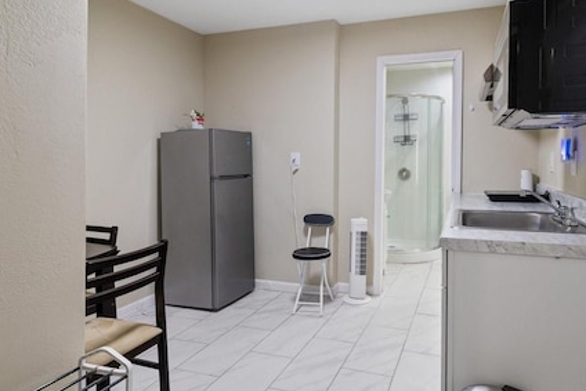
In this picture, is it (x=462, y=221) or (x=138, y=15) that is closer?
(x=462, y=221)

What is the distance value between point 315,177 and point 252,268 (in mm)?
1097

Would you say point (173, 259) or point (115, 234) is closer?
point (115, 234)

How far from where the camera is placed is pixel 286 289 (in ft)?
12.1

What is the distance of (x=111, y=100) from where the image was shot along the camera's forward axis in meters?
3.06

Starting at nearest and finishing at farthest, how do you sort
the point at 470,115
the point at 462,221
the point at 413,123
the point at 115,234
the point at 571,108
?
the point at 571,108, the point at 462,221, the point at 115,234, the point at 470,115, the point at 413,123

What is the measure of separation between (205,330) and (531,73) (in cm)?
272

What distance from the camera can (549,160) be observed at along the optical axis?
96.5 inches

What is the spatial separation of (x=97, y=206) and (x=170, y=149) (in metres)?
0.71

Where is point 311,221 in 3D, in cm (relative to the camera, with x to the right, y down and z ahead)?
(20, 23, 341)

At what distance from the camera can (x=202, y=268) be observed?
331 centimetres

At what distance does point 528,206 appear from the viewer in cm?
224

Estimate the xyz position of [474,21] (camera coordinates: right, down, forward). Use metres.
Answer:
(1.58, -1.52, 2.88)

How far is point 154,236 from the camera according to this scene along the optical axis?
3557mm

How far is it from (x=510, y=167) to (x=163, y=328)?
2.78 metres

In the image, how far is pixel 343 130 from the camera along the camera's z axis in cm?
345

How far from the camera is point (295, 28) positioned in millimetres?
3468

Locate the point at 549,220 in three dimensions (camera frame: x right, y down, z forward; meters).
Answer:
(1.50, 0.15, 1.94)

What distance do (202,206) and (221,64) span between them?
5.18ft

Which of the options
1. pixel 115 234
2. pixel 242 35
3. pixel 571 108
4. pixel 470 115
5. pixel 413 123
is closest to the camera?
pixel 571 108

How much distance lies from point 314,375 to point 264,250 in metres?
1.69

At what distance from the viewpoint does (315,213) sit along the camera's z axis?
3.50 meters
